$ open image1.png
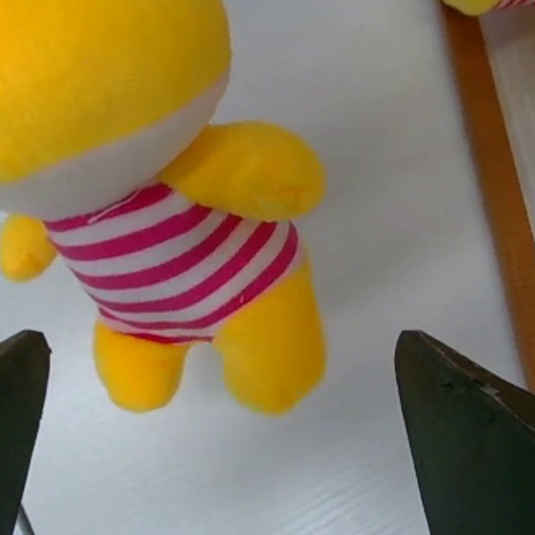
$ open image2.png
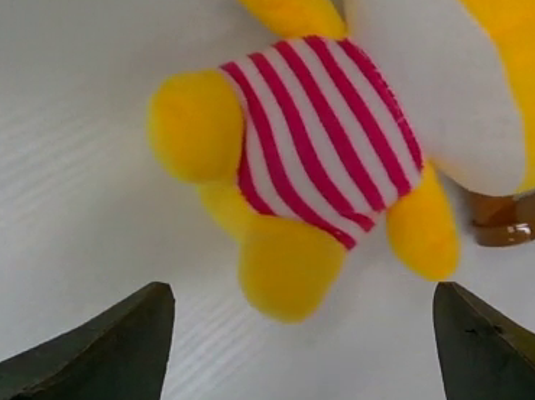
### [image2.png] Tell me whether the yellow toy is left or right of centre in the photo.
right

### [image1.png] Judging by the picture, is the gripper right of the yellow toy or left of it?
right

